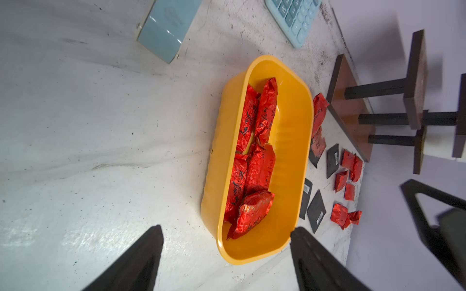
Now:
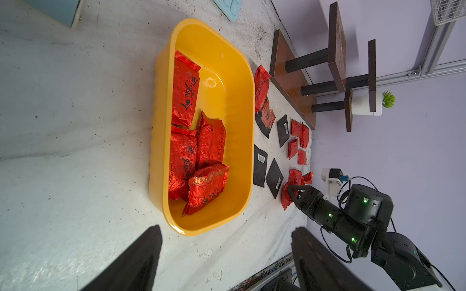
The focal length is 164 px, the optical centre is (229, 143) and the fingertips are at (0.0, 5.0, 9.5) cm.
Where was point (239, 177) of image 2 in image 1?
[284, 208]
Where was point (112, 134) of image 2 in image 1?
[180, 152]
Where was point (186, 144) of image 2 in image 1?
[237, 169]
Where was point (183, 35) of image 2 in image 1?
[256, 69]
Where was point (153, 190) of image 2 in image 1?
[205, 207]
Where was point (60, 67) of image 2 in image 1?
[154, 94]
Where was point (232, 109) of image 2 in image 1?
[285, 136]
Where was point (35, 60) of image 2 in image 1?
[139, 88]
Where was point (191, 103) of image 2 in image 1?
[248, 130]
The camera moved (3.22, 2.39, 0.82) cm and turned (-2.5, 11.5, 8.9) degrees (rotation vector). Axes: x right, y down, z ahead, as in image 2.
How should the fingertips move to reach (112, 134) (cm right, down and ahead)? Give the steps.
In image 1: (180, 152)
Lens distortion: small
With the camera's turn undone = (180, 152) rotated by (2.5, -11.5, -8.9) degrees = (143, 156)
Shift in x = 143 - 112 = 31 px
Pixels from centre = 143 - 229 = -86 px
Depth = (focal length * move right - pixels from centre * move ahead) / shift = (164 * 3.22 - (-86) * 0.82) / 31 = (528.08 - (-70.52)) / 31 = 598.6 / 31 = 19.3 cm
Right of the camera = (x - centre x) * depth / focal length = (112 - 229) * 19.3 / 164 = -13.8 cm
Down from the camera = (y - centre y) * depth / focal length = (134 - 143) * 19.3 / 164 = -1.1 cm
From the fingertips = (right, down, depth) - fingertips = (-13.8, -1.1, 19.3) - (0.0, 5.0, 9.5) = (-13.8, -6.1, 9.8) cm
Is that point where the fingertips would close? no
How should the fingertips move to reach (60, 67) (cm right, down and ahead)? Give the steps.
In image 1: (154, 94)
Lens distortion: small
With the camera's turn undone = (154, 94) rotated by (2.5, -11.5, -8.9) degrees = (99, 96)
Shift in x = 99 - 60 = 39 px
Pixels from centre = 99 - 229 = -130 px
Depth = (focal length * move right - pixels from centre * move ahead) / shift = (164 * 3.22 - (-130) * 0.82) / 39 = (528.08 - (-106.6)) / 39 = 634.68 / 39 = 16.3 cm
Right of the camera: about -16.9 cm
Down from the camera: about -7.1 cm
From the fingertips = (right, down, depth) - fingertips = (-16.9, -7.1, 16.3) - (0.0, 5.0, 9.5) = (-16.9, -12.1, 6.8) cm
Is that point where the fingertips would close? no
